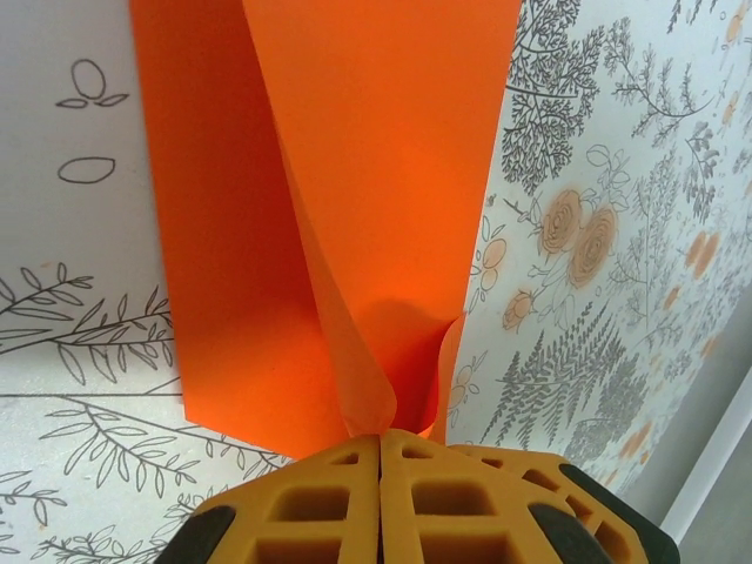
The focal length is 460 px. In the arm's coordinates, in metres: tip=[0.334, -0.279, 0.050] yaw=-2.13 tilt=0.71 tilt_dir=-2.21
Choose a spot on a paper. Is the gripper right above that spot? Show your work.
Paper: at (354, 176)
Going straight down, the gripper lands at: (289, 371)
Error right in the image ~ 0.025 m
Error up in the image ~ 0.045 m
Image right, in the arm's axes = (cos(yaw), sin(yaw)) = (cos(-2.13), sin(-2.13)) = (-0.531, -0.848)
Image up, in the arm's axes = (-sin(yaw), cos(yaw)) = (0.848, -0.531)
Move = error right * image right + error up * image up = 0.025 * (-0.531, -0.848) + 0.045 * (0.848, -0.531) = (0.025, -0.045) m
New position = tip + move = (0.334, -0.279) + (0.025, -0.045) = (0.359, -0.324) m
Distance to move = sqrt(0.025**2 + (-0.045)**2) = 0.051 m
Lined up (within 0.02 m)? 0.051 >= 0.02, so no
